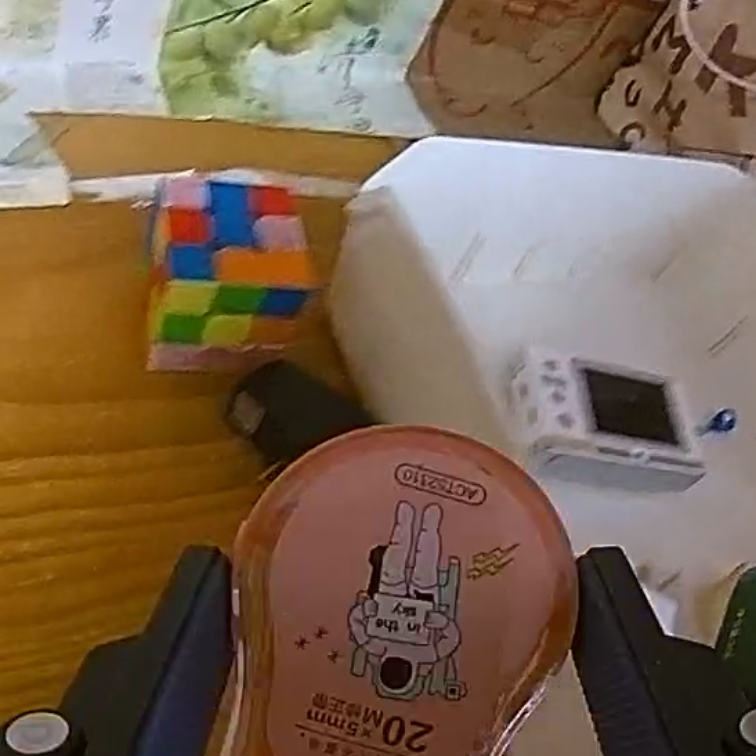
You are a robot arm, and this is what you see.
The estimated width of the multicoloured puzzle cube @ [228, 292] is 0.060 m.
